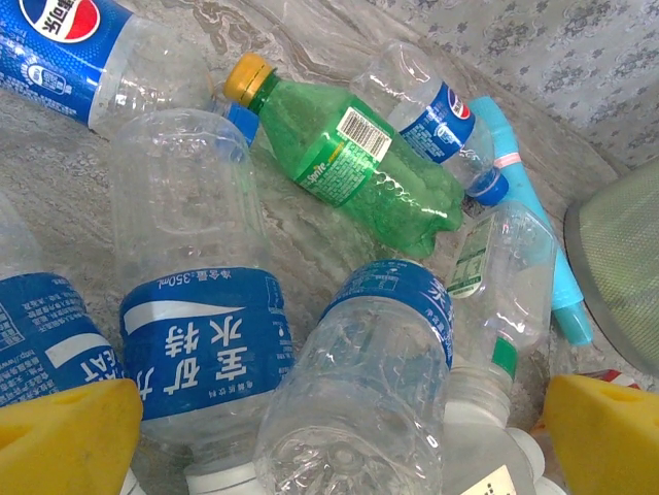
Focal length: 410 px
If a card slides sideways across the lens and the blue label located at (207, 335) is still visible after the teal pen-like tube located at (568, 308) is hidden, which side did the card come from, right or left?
Right.

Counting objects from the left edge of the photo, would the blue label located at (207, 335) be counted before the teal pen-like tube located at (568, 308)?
Yes.

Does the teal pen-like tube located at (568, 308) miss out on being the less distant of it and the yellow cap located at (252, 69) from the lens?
Yes.

